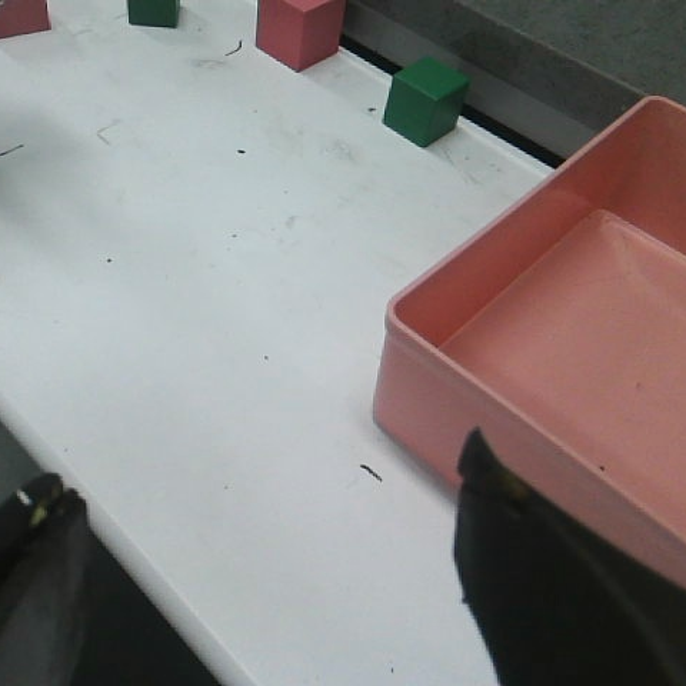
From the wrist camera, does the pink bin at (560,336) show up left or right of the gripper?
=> right
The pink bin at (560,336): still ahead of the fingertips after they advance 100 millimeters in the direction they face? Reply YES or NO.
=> YES.
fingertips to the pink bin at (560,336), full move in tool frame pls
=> Right: 208 millimeters, down: 108 millimeters and forward: 362 millimeters.
